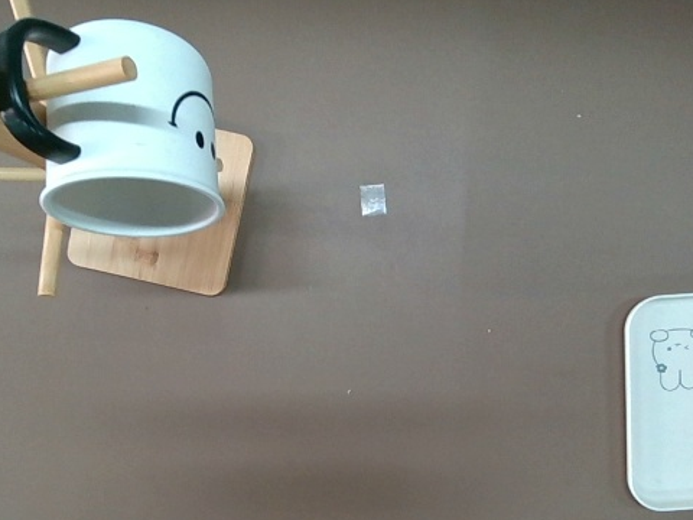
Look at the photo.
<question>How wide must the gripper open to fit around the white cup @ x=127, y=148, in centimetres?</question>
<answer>10.2 centimetres wide.</answer>
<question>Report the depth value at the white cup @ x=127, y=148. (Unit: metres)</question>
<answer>It's about 0.266 metres away.</answer>
